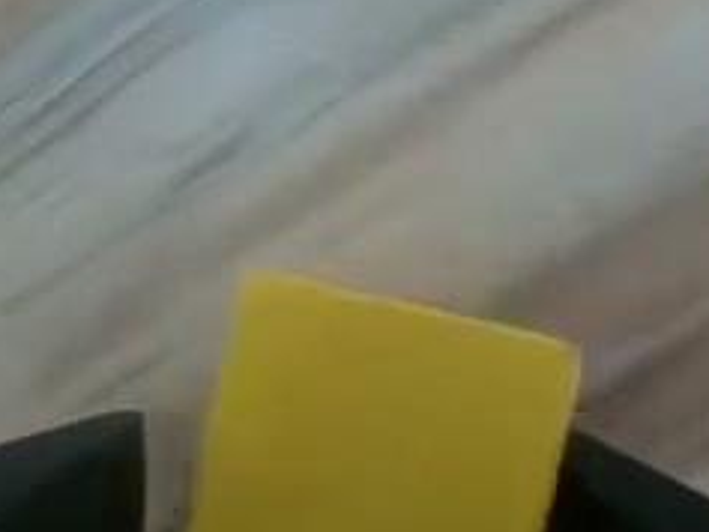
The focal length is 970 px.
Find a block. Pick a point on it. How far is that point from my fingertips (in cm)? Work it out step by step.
Where the fingertips would meet: at (321, 460), depth ≈ 11.0 cm
Block: at (390, 413), depth ≈ 8.5 cm
Forward = object depth − fingertip depth = 8.5 − 11.0 = -2.5 cm
Right of the fingertips ≈ 0.4 cm
Down from the fingertips ≈ -0.8 cm
Total distance = √(forward² + right² + down²) = √((-2.5)² + 0.4² + (-0.8)²) = 2.7 cm
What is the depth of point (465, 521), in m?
0.08
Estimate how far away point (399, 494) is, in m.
0.09
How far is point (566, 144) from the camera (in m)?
0.12
